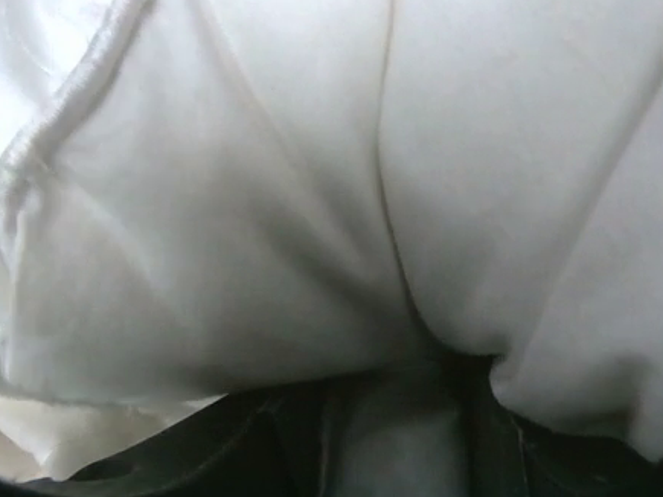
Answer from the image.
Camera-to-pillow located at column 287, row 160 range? It's 10 cm away.
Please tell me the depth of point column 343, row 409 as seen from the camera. Somewhere near 12 cm.
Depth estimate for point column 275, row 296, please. The depth is 10 cm.
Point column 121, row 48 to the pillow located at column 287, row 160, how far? 3 cm
